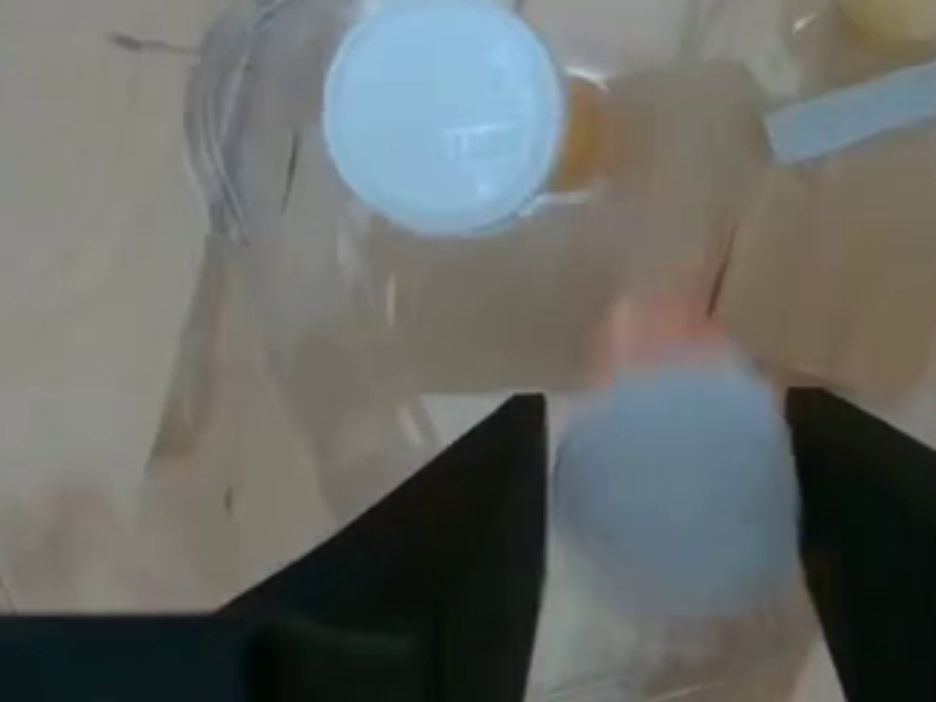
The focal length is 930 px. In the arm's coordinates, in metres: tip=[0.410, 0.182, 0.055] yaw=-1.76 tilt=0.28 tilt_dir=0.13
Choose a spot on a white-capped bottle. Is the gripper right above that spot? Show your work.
White-capped bottle: at (674, 479)
Going straight down, the gripper lands at: (660, 431)
Offset right in the picture: about 0.001 m
Offset up in the picture: about -0.001 m
Picture right, in the arm's axes = (cos(yaw), sin(yaw)) = (cos(-1.76), sin(-1.76)) = (-0.188, -0.982)
Picture up, in the arm's axes = (-sin(yaw), cos(yaw)) = (0.982, -0.188)
Move = offset right * picture right + offset up * picture up = 0.001 * (-0.188, -0.982) + (-0.001) * (0.982, -0.188) = (-0.001, -0.001) m
Target = tip + move = (0.410, 0.182) + (-0.001, -0.001) = (0.409, 0.181) m
Distance to move = sqrt((-0.001)^2 + (-0.001)^2) = 0.001 m
Lined up (within 0.02 m)? 0.001 < 0.02, so yes
